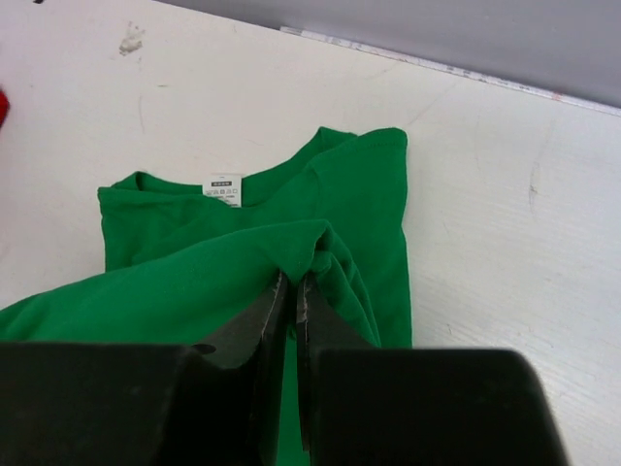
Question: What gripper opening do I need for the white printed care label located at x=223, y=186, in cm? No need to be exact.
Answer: About 2 centimetres across.

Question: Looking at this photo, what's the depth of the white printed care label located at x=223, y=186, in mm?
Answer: Looks like 304 millimetres.

